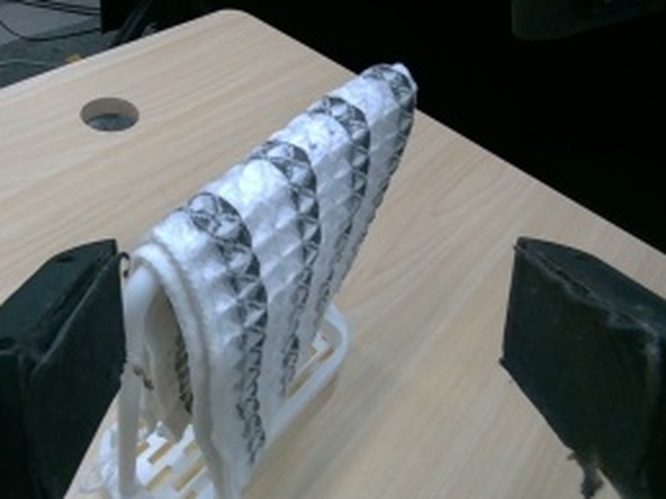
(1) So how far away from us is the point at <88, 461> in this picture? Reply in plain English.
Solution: 279 mm from the camera.
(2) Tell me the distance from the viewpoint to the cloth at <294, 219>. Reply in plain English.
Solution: Close to 170 mm.
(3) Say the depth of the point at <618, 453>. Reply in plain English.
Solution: Its depth is about 78 mm.
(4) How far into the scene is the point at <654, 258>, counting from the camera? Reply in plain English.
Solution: Approximately 509 mm.
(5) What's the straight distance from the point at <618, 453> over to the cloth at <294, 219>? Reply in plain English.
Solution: The distance is about 110 mm.
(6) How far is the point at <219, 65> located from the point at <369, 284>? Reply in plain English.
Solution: I'd say 290 mm.
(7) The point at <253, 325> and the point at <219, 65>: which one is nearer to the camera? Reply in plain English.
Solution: The point at <253, 325> is closer.
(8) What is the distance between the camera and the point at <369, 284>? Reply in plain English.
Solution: Depth: 407 mm.
